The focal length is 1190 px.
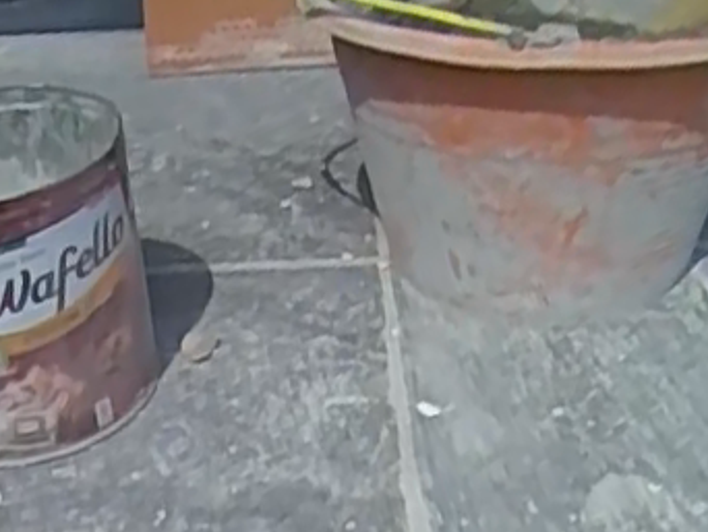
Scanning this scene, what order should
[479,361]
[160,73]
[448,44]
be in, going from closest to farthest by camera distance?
[448,44], [479,361], [160,73]

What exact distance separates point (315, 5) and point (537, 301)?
21.8cm

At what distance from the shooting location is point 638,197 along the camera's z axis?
674mm

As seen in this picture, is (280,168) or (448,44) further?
(280,168)

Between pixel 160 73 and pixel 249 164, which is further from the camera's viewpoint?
pixel 160 73

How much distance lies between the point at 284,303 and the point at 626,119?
9.71 inches

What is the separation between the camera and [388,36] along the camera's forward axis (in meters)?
0.621

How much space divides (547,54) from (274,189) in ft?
1.095

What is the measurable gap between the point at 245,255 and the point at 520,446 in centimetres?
25.9

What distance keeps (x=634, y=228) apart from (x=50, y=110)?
34.4 cm

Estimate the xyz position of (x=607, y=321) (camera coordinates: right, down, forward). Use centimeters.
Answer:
(15.2, 3.3, 73.3)

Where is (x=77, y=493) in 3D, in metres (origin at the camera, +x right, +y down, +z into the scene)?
(-0.143, 0.118, 0.617)

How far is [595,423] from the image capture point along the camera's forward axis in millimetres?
657

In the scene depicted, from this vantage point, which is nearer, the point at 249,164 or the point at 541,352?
the point at 541,352

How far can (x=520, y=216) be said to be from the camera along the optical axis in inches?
26.93

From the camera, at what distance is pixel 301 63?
108.5cm

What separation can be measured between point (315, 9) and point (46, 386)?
10.32 inches

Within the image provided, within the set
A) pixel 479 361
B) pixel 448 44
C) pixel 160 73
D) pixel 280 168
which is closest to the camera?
pixel 448 44

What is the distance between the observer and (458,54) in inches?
24.26

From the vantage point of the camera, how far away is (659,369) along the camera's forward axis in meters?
0.699

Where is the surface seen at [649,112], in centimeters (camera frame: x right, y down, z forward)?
(15.5, -8.1, 63.8)

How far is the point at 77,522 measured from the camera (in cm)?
59.9

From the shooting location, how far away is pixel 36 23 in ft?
4.049
